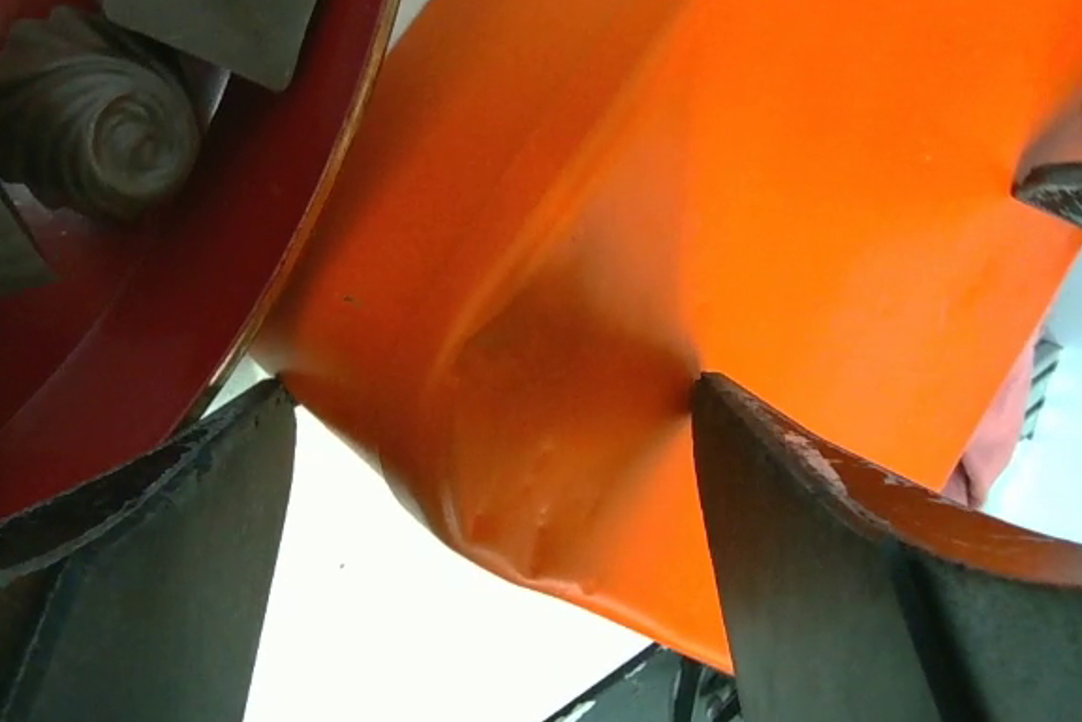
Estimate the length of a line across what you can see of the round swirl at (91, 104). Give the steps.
True size: about 2.6 cm
Opposite edges: (43, 202), (128, 32)
Size in pixels = sqrt((128 - 43)^2 + (202 - 32)^2) = 190 px
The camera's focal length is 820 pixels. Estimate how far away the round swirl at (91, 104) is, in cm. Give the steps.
Distance from the camera = focal length * true size / size in pixels = 820 * 2.6 / 190 = 11.2 cm
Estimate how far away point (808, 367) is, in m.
0.163
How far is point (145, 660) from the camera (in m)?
0.085
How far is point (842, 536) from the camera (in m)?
0.082
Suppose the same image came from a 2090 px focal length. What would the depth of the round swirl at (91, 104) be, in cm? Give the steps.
Distance from the camera = focal length * true size / size in pixels = 2090 * 2.6 / 190 = 28.6 cm
